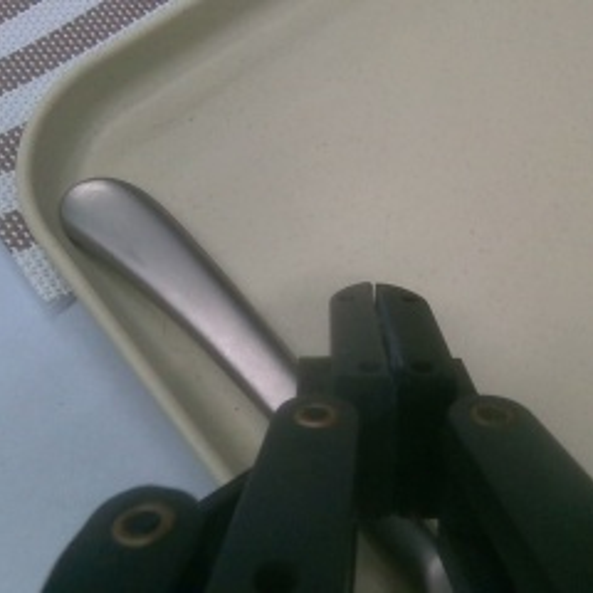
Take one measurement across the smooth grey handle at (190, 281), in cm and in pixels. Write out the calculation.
Actual span ≈ 1.4 cm
Endpoints: (166, 309), (210, 259)
Apparent span = sqrt((210 - 166)^2 + (309 - 259)^2) = 67 px
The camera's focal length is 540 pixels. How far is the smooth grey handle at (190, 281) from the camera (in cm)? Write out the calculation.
Distance = focal length * actual span / apparent span = 540 * 1.4 / 67 = 11.3 cm
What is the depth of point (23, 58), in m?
0.142
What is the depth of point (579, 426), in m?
0.113
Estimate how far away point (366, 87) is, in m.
0.137
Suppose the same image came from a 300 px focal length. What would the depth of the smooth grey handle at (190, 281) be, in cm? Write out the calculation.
Distance = focal length * actual span / apparent span = 300 * 1.4 / 67 = 6.3 cm
